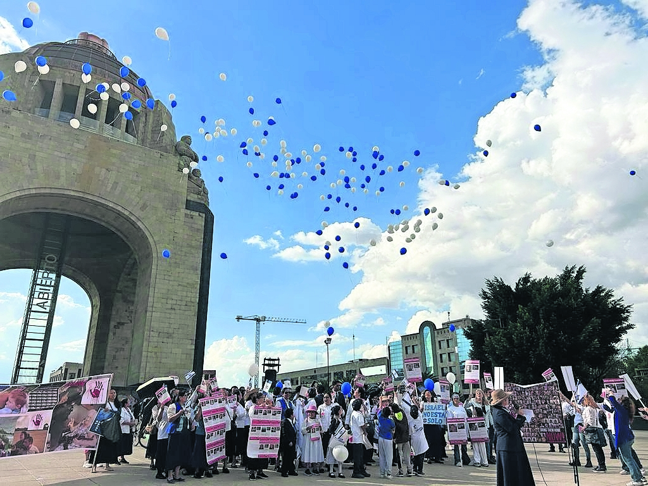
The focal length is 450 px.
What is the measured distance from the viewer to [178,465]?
8703 mm

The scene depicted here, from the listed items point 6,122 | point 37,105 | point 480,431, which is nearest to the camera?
point 480,431

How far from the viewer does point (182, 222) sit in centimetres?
2312

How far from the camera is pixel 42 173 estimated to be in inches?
786

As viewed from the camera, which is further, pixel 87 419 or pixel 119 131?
pixel 119 131

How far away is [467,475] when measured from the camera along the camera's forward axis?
9.71 m

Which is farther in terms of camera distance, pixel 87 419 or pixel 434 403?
pixel 434 403

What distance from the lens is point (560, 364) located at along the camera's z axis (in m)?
22.8

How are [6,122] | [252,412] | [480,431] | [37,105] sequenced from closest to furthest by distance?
1. [252,412]
2. [480,431]
3. [6,122]
4. [37,105]

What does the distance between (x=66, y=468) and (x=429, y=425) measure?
883 centimetres

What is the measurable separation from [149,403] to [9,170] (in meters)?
12.5

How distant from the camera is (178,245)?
2258cm

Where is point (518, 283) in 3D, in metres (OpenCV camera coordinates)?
(11.41, 2.36, 26.30)

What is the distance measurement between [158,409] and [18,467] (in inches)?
134

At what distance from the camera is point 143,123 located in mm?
26984

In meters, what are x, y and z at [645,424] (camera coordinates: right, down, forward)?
(18.24, 10.32, 25.42)

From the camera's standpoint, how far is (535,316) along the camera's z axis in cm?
2362

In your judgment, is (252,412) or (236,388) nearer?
(252,412)

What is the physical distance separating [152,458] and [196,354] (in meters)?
11.4

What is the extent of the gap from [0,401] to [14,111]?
16.3 metres

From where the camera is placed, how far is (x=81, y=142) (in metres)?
21.2

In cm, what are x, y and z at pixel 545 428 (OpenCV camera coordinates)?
(563, 471, 1141)

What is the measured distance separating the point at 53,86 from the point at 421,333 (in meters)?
43.1
